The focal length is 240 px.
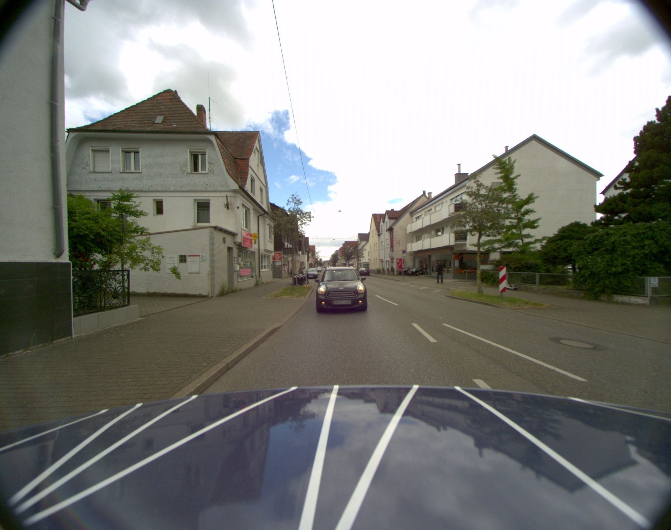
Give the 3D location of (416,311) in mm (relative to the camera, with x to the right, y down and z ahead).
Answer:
(2893, 1584, 8536)

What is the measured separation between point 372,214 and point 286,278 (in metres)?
26.4

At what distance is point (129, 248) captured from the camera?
682 centimetres

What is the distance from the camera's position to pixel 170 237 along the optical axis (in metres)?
11.4

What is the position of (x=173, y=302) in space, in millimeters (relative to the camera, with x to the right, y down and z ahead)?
(-7368, 1591, 10626)

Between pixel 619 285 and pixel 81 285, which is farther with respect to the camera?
pixel 619 285

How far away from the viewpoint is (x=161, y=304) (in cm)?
1016

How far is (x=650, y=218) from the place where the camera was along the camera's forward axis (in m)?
8.85

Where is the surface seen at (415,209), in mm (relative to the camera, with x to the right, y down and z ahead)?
(11654, -8585, 35011)

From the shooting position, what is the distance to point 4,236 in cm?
386

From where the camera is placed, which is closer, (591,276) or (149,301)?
(591,276)

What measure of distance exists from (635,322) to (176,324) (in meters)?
12.6

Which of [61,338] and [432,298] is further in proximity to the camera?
[432,298]

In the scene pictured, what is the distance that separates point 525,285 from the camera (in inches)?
495

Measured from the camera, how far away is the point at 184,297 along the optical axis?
11.3 meters

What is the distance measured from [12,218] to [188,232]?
7589mm

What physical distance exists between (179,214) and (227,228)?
284 cm

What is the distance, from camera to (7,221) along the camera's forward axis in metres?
3.90

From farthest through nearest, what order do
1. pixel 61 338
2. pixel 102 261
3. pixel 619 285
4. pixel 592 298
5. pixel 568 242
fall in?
pixel 568 242 → pixel 592 298 → pixel 619 285 → pixel 102 261 → pixel 61 338

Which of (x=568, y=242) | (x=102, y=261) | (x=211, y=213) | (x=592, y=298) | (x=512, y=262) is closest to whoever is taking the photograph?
(x=102, y=261)

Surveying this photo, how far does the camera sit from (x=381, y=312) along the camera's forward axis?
27.2 feet

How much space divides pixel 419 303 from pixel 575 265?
21.9 ft

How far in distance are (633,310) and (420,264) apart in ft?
88.1
